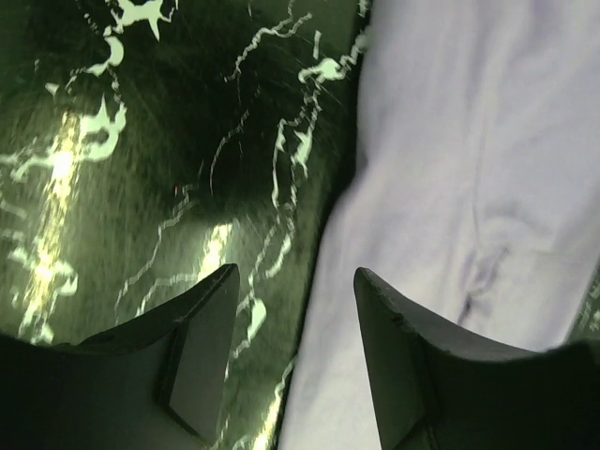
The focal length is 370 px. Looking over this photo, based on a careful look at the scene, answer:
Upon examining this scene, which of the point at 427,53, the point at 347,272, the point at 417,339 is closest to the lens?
the point at 417,339

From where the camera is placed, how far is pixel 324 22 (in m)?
0.167

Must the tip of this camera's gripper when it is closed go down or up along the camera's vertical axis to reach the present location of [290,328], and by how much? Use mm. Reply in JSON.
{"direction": "down", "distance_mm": 42}

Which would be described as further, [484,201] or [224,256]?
[484,201]

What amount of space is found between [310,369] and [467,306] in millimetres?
118

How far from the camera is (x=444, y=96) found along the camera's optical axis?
18.6cm

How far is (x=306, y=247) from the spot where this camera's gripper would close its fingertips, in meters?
0.058

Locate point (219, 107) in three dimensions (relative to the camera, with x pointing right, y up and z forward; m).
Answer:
(-0.037, 0.055, 0.166)

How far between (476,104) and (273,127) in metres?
0.111

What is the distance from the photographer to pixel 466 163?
0.679 feet

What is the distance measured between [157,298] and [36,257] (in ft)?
0.187

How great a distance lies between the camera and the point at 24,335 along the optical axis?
0.175 metres

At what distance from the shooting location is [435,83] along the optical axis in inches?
7.14

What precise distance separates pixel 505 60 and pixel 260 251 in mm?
167

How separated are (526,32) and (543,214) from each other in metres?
0.116

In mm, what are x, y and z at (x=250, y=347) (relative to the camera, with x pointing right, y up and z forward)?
(-30, -72, 220)

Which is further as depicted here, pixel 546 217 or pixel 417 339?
pixel 546 217

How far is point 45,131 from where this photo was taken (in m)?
0.148

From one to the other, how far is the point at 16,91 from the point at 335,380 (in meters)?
0.234

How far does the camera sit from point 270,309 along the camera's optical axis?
214 millimetres

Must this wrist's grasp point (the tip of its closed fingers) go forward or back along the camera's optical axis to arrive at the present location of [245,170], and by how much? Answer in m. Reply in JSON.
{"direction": "forward", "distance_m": 0.031}

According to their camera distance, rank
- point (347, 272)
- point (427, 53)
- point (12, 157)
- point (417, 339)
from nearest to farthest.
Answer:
1. point (417, 339)
2. point (12, 157)
3. point (427, 53)
4. point (347, 272)

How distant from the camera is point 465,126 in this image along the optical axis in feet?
0.648

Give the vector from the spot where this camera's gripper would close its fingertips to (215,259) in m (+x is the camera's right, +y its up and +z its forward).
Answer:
(-0.043, 0.003, 0.043)

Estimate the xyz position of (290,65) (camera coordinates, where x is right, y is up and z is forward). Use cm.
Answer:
(-0.5, 7.6, 16.9)

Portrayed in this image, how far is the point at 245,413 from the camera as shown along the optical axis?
23.7 centimetres

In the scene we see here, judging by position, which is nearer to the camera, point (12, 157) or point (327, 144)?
point (12, 157)
